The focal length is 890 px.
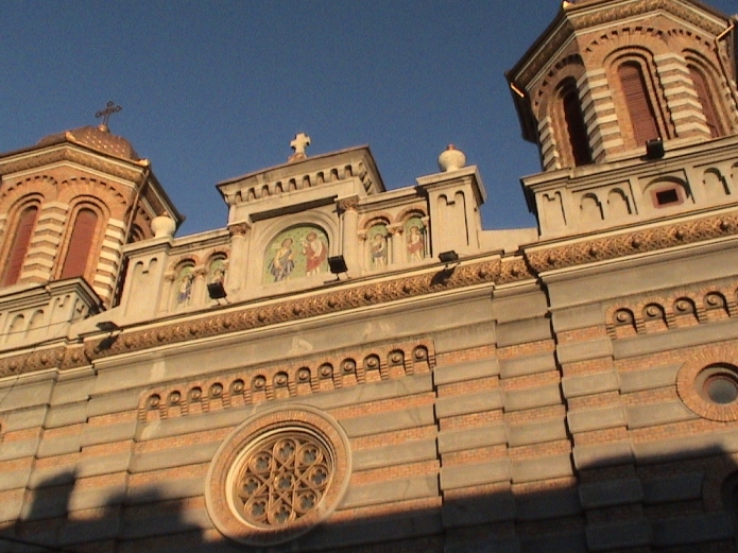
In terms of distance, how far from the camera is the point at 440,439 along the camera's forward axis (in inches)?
480

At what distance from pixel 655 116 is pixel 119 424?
431 inches

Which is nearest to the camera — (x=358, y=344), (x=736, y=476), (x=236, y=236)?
(x=736, y=476)

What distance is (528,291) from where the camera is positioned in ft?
44.2

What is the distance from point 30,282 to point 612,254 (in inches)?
457

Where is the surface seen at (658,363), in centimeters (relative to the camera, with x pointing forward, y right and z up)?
(1197, 386, -116)

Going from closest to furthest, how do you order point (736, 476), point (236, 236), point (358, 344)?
point (736, 476) → point (358, 344) → point (236, 236)

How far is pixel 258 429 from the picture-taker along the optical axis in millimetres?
13436

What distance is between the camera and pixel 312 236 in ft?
52.5

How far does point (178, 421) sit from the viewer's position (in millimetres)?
14000

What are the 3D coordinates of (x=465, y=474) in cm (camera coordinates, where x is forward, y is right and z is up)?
(1174, 126, -260)

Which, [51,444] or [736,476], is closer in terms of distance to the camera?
[736,476]

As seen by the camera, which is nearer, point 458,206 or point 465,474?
point 465,474

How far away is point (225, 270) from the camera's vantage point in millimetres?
16164

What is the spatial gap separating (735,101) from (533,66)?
4.11 m

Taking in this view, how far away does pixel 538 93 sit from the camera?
18876mm

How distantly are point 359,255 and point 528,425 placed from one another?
4.54 meters

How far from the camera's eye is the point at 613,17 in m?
18.2

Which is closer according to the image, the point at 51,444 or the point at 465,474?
the point at 465,474

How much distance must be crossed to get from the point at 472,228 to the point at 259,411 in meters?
4.52

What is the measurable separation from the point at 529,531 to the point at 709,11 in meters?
12.5

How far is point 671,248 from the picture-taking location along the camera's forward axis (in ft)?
42.3

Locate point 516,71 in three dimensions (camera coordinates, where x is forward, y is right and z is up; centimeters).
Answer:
(1944, 322, 447)
